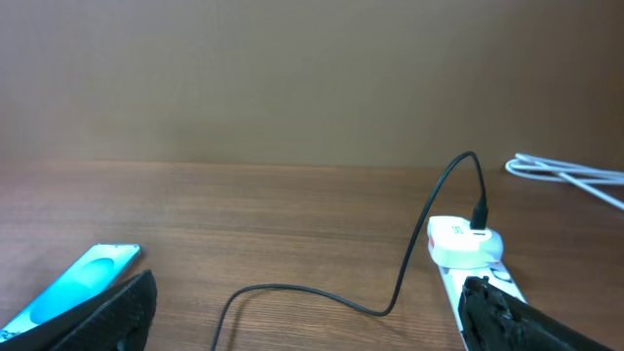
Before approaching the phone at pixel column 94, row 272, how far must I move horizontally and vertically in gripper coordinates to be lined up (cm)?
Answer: Left by 24.8 centimeters; down by 18.1 centimeters.
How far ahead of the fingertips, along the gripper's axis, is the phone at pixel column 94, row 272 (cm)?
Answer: 20.7 centimeters.
